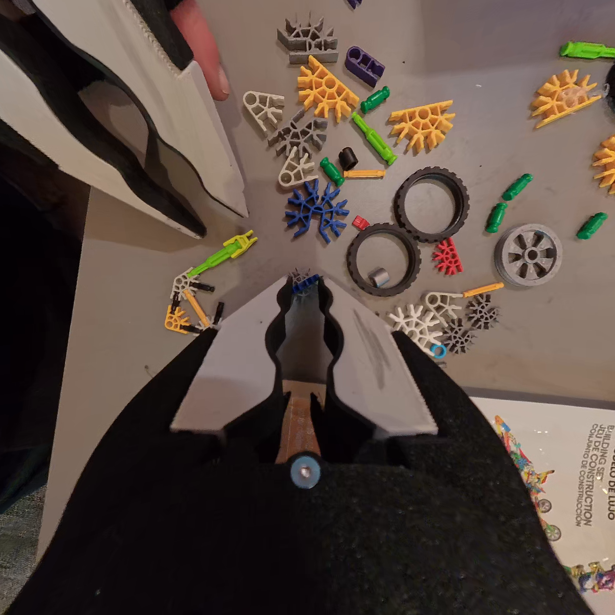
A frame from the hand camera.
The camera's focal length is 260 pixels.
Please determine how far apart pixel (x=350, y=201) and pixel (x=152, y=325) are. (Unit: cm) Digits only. 14.5
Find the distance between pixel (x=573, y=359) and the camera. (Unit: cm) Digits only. 17.0
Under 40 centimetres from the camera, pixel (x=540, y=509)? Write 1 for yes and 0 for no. 1
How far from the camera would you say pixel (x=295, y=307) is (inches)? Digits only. 6.4
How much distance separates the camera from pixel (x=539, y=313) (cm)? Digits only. 16.8
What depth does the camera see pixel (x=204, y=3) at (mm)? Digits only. 151
